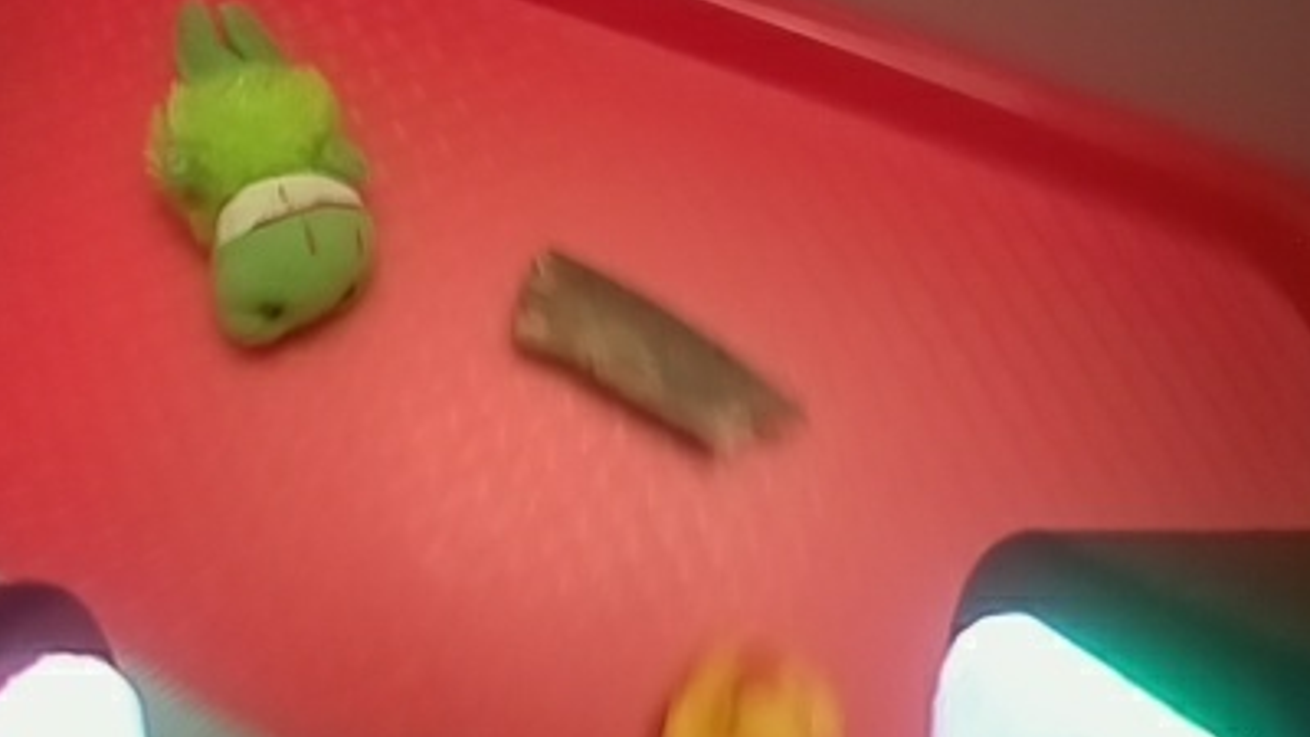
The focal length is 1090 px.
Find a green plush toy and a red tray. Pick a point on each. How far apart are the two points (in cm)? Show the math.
Green plush toy: pixel (253, 162), depth ≈ 22.9 cm
Red tray: pixel (1033, 309), depth ≈ 25.1 cm
Offset across the image ≈ 18.1 cm
Depth offset = 25.1 − 22.9 = 2.2 cm
Distance = √(offset across the image² + depth offset²) = √(18.1² + 2.2²) = 18.2 cm
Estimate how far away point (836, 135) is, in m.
0.265
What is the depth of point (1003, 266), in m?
0.255
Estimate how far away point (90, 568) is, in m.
0.232
